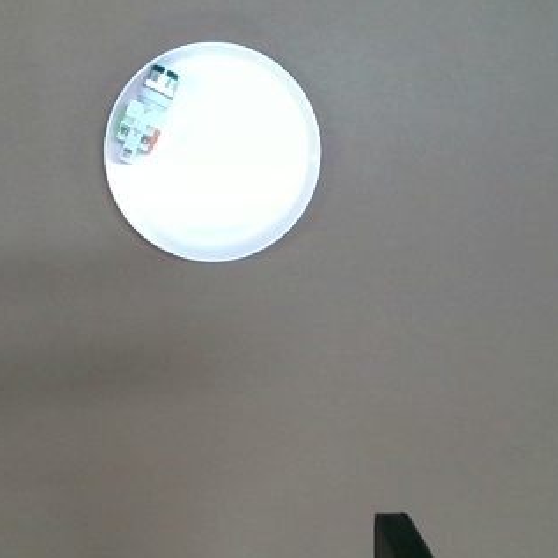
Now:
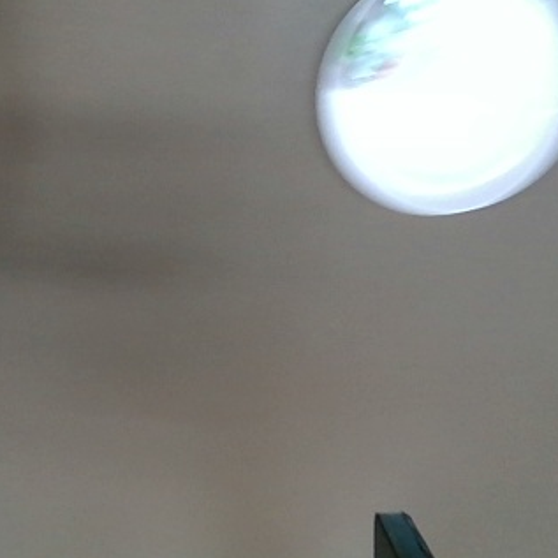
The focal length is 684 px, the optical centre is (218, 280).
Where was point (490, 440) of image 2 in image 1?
[330, 463]
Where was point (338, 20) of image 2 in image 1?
[110, 108]
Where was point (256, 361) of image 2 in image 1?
[99, 423]
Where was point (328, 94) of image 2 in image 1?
[112, 172]
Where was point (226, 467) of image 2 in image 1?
[91, 532]
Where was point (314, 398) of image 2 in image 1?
[159, 450]
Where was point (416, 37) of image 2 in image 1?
[177, 113]
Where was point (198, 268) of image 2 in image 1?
[28, 344]
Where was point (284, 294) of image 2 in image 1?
[111, 356]
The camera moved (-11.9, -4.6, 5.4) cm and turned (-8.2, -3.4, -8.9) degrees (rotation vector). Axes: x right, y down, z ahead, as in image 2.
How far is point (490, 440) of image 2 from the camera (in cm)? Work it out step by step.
In image 1: (330, 463)
Lens distortion: small
Without the rotation = (330, 463) rotated by (8.2, 3.4, 8.9) degrees = (346, 381)
Disparity in x = 346 - 490 = -144 px
Pixels from centre = 346 - 218 = 128 px
Depth = (focal length × move right - pixels from centre × move ahead) / disparity = (684 × (-11.9) - 128 × 5.4) / (-144) = (-8139.6 - 691.2) / (-144) = -8830.8 / (-144) = 61.3 cm
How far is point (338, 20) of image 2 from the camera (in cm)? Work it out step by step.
In image 1: (110, 108)
Lens distortion: small
Without the rotation = (110, 108) rotated by (8.2, 3.4, 8.9) degrees = (184, -11)
Disparity in x = 184 - 338 = -154 px
Pixels from centre = 184 - 218 = -34 px
Depth = (focal length × move right - pixels from centre × move ahead) / disparity = (684 × (-11.9) - (-34) × 5.4) / (-154) = (-8139.6 - (-183.6)) / (-154) = -7956 / (-154) = 51.7 cm
